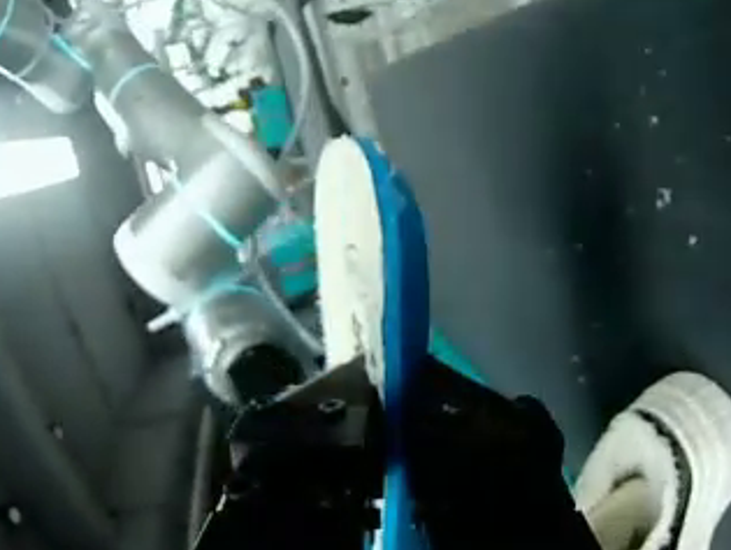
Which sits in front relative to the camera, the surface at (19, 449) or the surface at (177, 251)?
the surface at (177, 251)
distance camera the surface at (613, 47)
0.2 m
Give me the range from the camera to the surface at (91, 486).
3.3 m
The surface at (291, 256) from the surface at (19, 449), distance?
2.4 m
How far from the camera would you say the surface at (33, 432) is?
2.8 m
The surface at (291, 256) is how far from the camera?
2.1 m
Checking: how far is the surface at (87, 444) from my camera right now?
3.5 m
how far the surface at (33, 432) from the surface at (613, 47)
3.8 m
